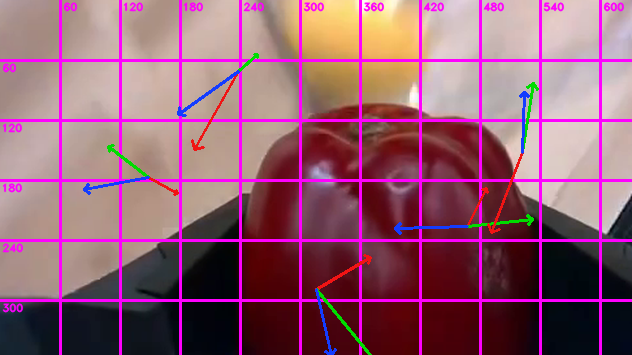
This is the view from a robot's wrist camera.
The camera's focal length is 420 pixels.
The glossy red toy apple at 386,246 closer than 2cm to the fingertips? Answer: No.
